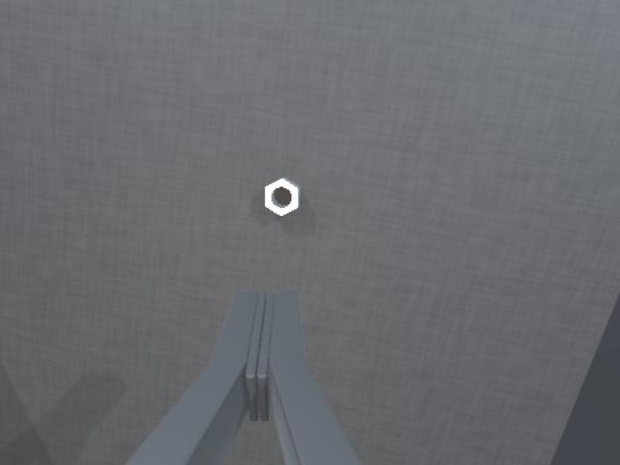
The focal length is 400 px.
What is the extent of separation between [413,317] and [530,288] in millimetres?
59

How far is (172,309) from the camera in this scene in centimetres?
22.6

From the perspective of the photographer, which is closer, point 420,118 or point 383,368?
point 420,118

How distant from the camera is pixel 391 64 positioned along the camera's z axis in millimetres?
186

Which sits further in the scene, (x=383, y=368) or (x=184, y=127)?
(x=383, y=368)

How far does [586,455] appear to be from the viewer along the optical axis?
26.34 inches

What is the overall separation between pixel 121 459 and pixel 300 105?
0.244 metres

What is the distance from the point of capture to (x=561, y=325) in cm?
20.7

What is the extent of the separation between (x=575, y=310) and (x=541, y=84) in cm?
11.2

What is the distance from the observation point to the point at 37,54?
0.655 feet

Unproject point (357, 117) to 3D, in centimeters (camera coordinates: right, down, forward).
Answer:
(2.2, -5.5, 19.3)

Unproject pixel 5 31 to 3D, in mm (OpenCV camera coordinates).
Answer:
(-153, -101, 198)

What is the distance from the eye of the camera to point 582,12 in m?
0.174

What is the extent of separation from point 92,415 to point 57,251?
0.107m

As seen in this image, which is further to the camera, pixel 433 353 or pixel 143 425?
pixel 143 425

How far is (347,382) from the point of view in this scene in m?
0.226

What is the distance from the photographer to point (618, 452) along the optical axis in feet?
1.992
